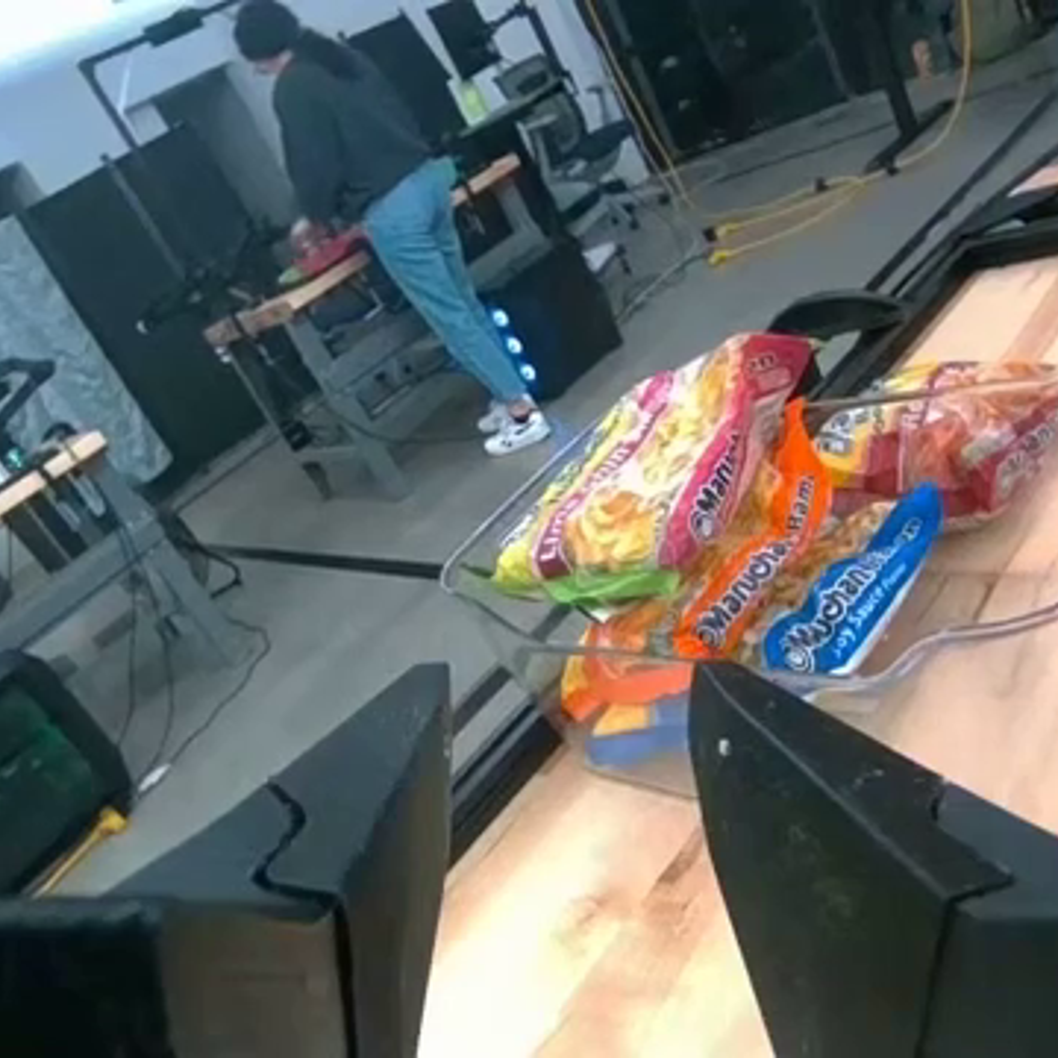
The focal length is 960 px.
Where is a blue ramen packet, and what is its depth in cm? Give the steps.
Position in the image: (821, 642)
Endpoints: (836, 562), (892, 615)
Size in pixels = sqrt((892 - 836)^2 + (615 - 562)^2) = 77 px
Real size ≈ 2.8 cm
Distance from the camera = focal length * real size / size in pixels = 960 * 2.8 / 77 = 34.9 cm
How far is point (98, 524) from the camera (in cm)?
310.2
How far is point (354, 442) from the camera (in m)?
3.670
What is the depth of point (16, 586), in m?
2.985
